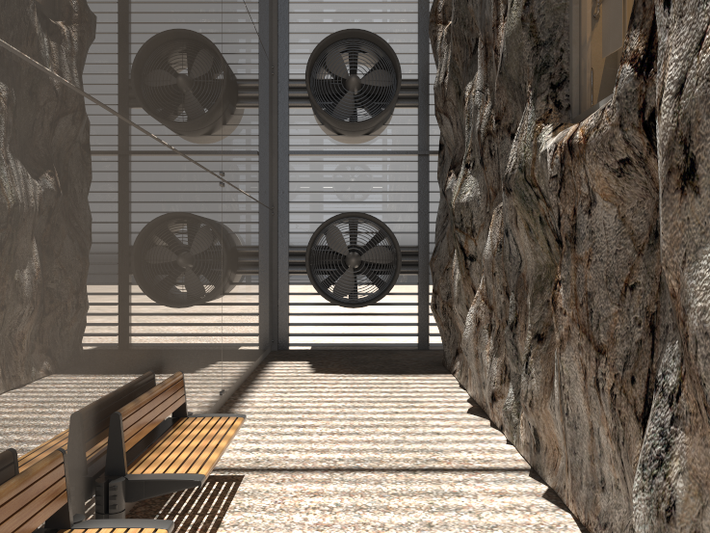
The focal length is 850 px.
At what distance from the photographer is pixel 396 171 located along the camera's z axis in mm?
15533

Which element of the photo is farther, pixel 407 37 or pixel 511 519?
pixel 407 37

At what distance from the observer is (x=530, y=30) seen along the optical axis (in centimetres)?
630

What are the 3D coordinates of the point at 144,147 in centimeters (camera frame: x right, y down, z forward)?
(-145, -82, 589)

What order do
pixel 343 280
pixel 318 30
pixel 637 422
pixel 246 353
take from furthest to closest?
pixel 318 30 → pixel 343 280 → pixel 246 353 → pixel 637 422

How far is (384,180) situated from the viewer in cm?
1568

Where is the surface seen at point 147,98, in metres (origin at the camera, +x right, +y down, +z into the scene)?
(-1.45, -1.17, 5.97)

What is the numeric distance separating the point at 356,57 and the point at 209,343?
27.1 feet

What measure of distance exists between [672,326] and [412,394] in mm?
6718

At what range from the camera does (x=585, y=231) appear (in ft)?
16.2

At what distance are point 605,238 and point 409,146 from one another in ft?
36.6

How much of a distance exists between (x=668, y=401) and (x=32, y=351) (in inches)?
111

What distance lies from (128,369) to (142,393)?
1.34ft

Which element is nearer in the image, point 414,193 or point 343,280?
point 343,280

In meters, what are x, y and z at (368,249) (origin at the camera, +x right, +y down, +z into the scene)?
(0.24, -0.31, 15.32)

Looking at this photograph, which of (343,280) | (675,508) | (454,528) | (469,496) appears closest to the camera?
(675,508)

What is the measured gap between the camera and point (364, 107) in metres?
15.6

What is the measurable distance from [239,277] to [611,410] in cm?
685

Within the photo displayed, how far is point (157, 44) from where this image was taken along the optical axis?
6260 mm

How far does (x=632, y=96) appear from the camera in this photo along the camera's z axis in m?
4.23

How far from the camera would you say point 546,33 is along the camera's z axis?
241 inches

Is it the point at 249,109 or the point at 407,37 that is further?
the point at 407,37

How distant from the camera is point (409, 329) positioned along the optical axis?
15.7 metres
